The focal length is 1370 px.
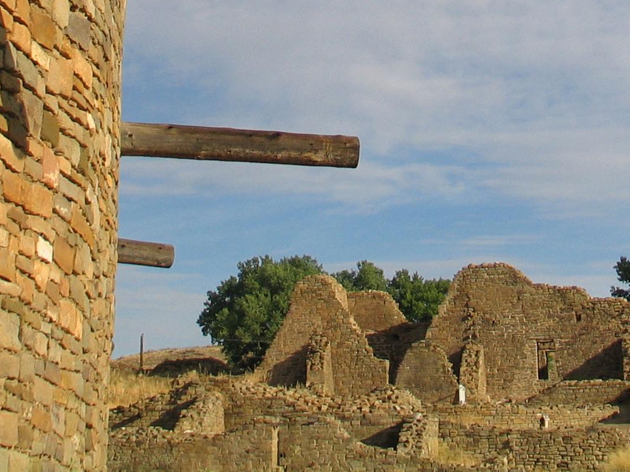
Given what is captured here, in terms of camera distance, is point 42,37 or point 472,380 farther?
point 472,380

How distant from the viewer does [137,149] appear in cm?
822

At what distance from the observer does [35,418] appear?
6.54 m

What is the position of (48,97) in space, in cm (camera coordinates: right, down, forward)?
(-124, -65, 663)

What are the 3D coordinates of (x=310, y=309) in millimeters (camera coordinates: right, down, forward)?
(-81, 1550, 29194)

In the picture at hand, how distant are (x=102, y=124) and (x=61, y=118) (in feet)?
2.48

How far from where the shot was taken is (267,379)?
28858 mm

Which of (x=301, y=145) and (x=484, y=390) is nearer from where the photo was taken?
(x=301, y=145)

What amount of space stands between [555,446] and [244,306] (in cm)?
2666

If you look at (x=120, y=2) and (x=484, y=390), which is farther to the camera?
(x=484, y=390)

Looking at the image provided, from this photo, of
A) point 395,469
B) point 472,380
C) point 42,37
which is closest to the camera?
point 42,37

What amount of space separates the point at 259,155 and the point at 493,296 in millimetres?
20634

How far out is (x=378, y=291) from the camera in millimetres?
31466

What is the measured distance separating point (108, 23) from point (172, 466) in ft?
39.1

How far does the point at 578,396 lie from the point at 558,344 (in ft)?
10.7

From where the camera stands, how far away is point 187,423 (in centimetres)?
2064

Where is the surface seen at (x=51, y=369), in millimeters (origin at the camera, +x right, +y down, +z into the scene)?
(-1259, 643, 6795)

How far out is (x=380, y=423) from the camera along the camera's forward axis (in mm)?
20181

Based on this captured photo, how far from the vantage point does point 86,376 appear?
7534 mm

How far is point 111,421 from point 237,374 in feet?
36.0

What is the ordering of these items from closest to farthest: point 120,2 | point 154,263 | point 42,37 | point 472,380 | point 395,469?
point 42,37, point 120,2, point 154,263, point 395,469, point 472,380

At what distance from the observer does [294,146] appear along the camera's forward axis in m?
8.00

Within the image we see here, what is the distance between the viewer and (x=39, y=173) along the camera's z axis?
6.52 m
